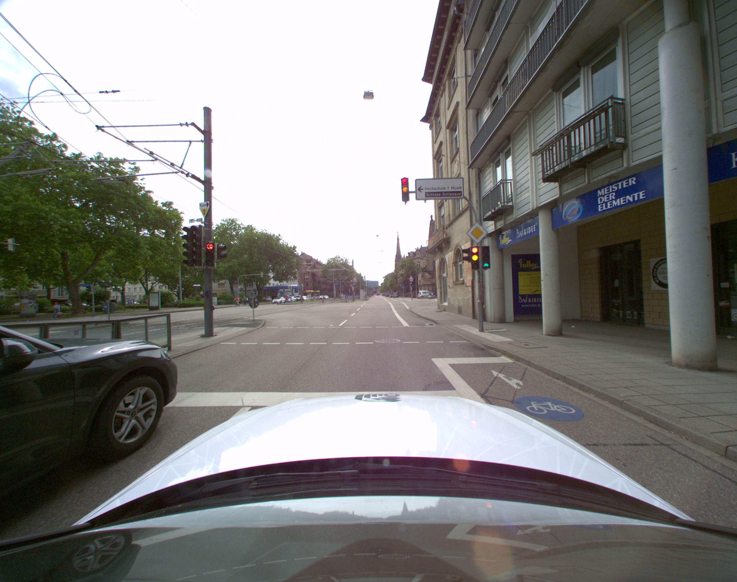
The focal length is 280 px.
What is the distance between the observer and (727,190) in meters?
6.96

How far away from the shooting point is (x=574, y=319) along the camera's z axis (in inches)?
470

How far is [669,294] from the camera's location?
15.9 feet

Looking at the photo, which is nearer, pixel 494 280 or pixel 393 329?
pixel 393 329

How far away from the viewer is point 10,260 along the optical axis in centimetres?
3098

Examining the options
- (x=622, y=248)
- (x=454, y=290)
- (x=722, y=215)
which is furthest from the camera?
(x=454, y=290)

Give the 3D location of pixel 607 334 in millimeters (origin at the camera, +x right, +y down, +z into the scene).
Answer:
(6898, 1306, 8145)

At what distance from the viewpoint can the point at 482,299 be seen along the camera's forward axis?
12681 millimetres

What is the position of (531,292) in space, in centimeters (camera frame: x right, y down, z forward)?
(700, 13, 1222)

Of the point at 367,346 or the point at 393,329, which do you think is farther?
the point at 393,329

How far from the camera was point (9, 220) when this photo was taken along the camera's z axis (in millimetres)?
21888

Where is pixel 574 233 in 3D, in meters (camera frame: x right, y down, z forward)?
(8.82, -2.44, 12.13)

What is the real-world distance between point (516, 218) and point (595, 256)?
14.3ft

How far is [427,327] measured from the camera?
11.5 meters

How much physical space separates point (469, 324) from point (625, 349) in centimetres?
609

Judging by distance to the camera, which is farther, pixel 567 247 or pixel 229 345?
pixel 567 247

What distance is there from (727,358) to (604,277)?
22.6ft

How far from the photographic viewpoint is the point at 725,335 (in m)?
7.09

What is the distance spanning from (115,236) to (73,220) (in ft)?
9.97

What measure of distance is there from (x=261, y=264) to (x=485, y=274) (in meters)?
64.9

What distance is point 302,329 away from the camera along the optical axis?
1144 centimetres

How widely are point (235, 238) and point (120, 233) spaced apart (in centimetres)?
5212

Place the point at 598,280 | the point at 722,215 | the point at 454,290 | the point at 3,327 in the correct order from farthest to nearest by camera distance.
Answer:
the point at 454,290
the point at 598,280
the point at 722,215
the point at 3,327
